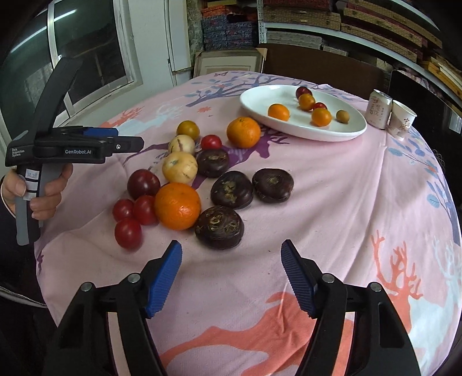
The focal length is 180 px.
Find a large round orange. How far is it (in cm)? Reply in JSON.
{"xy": [178, 205], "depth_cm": 14.8}
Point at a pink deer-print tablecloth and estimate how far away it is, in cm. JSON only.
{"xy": [332, 202], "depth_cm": 17.7}
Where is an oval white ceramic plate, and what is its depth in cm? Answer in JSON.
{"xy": [260, 107], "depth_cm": 32.9}
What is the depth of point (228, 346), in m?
0.094
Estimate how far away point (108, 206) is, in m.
0.194
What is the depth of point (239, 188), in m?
0.174
